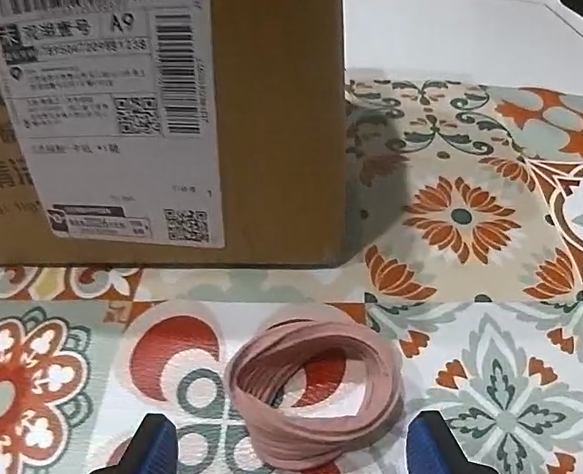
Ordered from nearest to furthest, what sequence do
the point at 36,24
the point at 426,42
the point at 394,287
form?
the point at 36,24
the point at 394,287
the point at 426,42

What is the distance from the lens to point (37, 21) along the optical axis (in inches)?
4.72

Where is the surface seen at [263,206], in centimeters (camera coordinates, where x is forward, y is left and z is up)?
(16.7, 0.9, 1.0)

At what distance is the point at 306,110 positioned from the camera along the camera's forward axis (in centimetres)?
13.9

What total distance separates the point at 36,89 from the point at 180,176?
0.057 metres

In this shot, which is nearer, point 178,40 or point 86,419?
point 178,40

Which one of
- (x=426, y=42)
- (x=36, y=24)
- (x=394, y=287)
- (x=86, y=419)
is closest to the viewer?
(x=36, y=24)

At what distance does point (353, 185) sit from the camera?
227mm

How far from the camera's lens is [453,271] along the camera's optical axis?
0.605ft

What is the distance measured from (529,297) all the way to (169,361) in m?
0.136

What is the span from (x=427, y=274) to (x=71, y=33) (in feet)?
0.491

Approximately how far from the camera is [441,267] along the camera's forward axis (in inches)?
7.34

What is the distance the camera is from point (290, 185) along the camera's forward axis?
0.524 ft

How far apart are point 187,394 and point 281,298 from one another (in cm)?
5.0

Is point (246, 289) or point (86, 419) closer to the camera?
point (86, 419)

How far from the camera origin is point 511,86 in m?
0.301

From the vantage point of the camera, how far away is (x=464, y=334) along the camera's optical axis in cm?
16.3

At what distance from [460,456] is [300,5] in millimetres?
113

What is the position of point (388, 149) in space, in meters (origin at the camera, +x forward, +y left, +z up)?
(0.248, -0.050, 0.045)

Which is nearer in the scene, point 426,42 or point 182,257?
point 182,257

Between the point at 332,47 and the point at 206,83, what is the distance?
37 mm

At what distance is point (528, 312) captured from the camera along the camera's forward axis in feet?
0.548

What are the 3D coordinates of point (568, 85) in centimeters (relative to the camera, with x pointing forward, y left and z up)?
(30.7, -20.0, 11.6)
